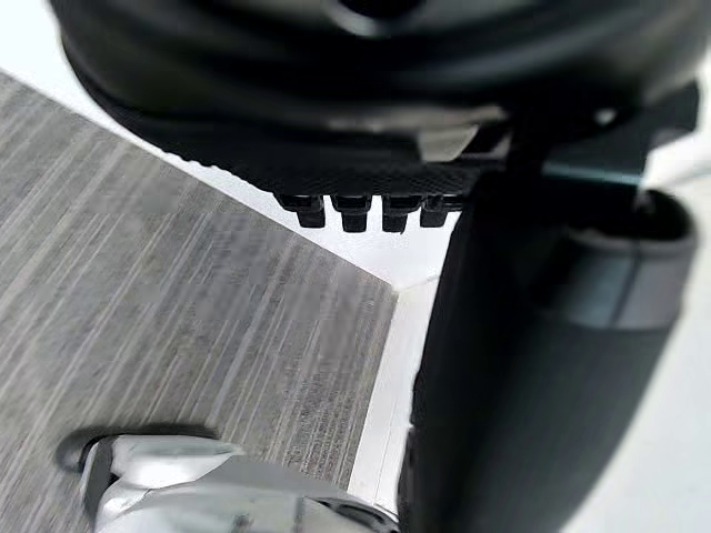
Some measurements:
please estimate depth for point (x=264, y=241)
around 66.8 centimeters
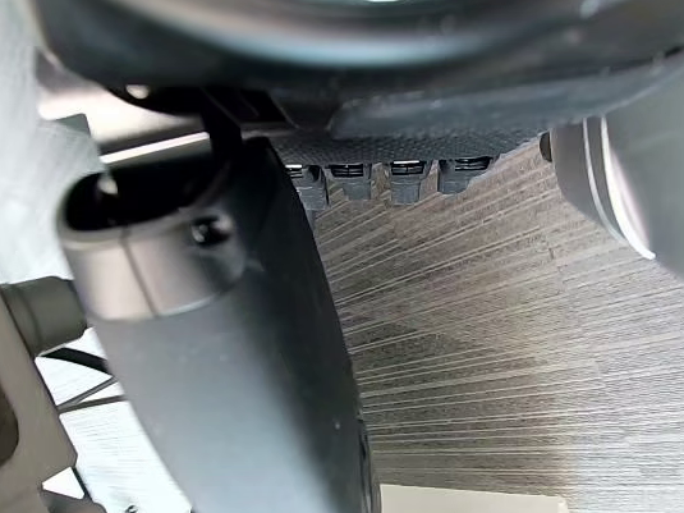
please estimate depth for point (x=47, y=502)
around 30.4 centimeters
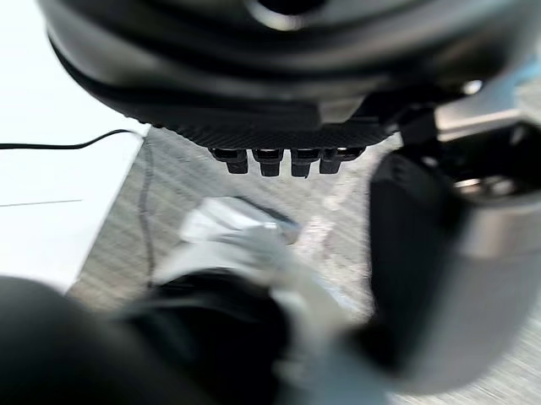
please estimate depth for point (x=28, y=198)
around 44.6 centimeters
